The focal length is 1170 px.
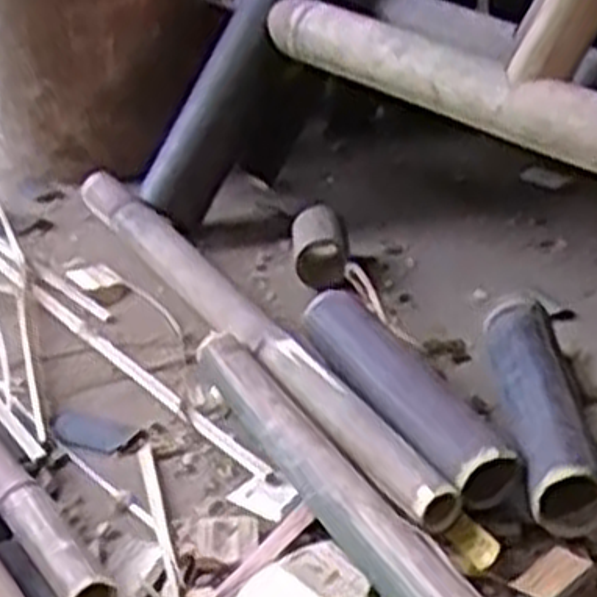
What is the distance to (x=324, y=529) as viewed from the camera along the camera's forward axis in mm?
806

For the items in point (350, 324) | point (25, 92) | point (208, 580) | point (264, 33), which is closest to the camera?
point (208, 580)

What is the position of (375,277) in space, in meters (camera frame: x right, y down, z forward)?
(0.072, -0.018, 1.120)

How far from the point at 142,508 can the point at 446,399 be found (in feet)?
0.779

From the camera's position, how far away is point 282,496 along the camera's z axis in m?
0.860

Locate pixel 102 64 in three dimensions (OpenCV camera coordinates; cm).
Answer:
(-20.9, -24.5, 127.1)

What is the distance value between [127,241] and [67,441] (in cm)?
27.6

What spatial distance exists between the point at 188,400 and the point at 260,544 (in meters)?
0.183

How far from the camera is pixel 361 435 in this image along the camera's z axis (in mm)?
857

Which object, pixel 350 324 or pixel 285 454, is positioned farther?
pixel 350 324

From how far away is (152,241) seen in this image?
1131mm

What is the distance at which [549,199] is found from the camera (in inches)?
49.39

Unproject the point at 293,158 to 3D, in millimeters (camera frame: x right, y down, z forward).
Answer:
(-7, -154, 1341)

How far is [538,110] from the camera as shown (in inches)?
38.01

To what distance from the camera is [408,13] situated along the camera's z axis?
115.5 cm

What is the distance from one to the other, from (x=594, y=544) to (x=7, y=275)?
0.630 meters

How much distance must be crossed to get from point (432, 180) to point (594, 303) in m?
0.294

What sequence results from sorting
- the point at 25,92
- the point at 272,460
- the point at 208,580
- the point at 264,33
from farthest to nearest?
1. the point at 25,92
2. the point at 264,33
3. the point at 272,460
4. the point at 208,580

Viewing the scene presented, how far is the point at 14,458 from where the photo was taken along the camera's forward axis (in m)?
0.879

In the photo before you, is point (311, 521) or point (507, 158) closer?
point (311, 521)

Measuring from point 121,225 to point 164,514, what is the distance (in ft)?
1.312

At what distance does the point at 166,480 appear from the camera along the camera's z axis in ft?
2.916

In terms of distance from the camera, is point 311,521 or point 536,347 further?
point 536,347
